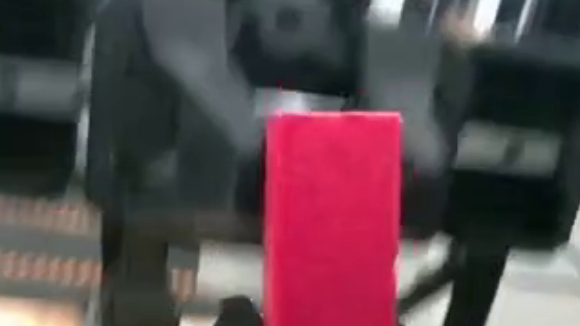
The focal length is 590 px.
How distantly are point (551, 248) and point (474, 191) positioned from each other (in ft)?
0.096

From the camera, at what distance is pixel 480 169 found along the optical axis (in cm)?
18.1

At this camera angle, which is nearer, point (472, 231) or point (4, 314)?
point (472, 231)

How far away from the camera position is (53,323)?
2.528ft

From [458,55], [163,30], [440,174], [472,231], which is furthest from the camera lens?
[472,231]

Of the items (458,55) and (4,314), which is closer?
(458,55)

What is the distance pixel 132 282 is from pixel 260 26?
48.4 centimetres

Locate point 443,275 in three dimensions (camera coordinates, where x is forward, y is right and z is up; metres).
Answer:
(0.639, 0.165, -0.122)

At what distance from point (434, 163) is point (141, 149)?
2.99 inches

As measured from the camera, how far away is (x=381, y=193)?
7.0cm

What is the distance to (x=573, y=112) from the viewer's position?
177 millimetres

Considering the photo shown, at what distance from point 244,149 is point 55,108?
0.089 m

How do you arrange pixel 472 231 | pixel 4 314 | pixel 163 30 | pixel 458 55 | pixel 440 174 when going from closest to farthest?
pixel 440 174, pixel 163 30, pixel 458 55, pixel 472 231, pixel 4 314

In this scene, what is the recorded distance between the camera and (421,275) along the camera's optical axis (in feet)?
2.131

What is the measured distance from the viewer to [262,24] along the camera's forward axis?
0.170 meters

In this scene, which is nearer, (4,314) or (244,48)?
(244,48)

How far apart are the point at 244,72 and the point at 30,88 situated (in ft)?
0.189

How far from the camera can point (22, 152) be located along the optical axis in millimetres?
160

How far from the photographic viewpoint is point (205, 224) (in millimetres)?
103

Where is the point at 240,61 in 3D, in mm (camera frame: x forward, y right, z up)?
(168, -14, 28)

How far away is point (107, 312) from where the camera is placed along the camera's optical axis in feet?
1.984

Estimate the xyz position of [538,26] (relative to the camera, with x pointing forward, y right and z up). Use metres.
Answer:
(0.549, 0.219, 0.119)

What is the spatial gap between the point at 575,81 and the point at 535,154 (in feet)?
0.075
